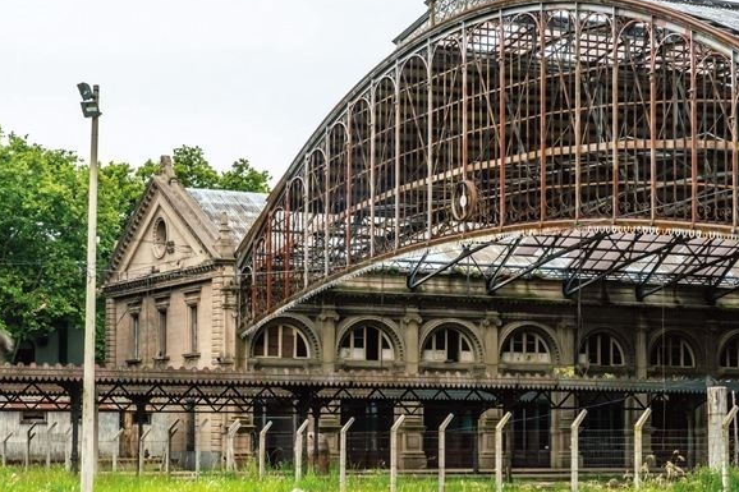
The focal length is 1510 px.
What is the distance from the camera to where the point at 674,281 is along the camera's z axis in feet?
218

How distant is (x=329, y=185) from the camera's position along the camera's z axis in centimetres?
6064

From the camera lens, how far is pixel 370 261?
56.3m

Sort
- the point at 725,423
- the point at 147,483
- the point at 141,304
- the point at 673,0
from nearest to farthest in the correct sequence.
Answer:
the point at 725,423 < the point at 147,483 < the point at 673,0 < the point at 141,304

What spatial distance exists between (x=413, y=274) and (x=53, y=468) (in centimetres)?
1880

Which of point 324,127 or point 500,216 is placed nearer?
point 500,216

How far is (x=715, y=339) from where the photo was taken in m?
68.4

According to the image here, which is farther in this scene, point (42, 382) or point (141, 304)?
point (141, 304)

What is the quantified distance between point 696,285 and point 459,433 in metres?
13.3

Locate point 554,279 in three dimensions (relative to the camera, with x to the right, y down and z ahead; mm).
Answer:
(8097, 1456, 65961)

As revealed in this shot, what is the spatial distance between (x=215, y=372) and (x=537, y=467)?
19.9 meters

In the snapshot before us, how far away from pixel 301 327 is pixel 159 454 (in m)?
8.94

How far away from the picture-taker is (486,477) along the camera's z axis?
5246 centimetres

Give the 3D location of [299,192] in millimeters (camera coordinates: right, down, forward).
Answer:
(-2884, -2229, 63055)

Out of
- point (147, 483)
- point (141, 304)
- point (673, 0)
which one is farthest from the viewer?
point (141, 304)

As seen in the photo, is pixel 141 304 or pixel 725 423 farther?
pixel 141 304

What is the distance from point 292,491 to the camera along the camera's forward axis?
119 ft

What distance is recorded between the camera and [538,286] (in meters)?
66.0

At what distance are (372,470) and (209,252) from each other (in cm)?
1291

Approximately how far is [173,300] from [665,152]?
1107 inches

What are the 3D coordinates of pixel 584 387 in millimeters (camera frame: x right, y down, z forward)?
(7460, 4917, 52030)

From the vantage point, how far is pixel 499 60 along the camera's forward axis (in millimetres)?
50910

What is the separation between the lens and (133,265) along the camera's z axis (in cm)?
7251
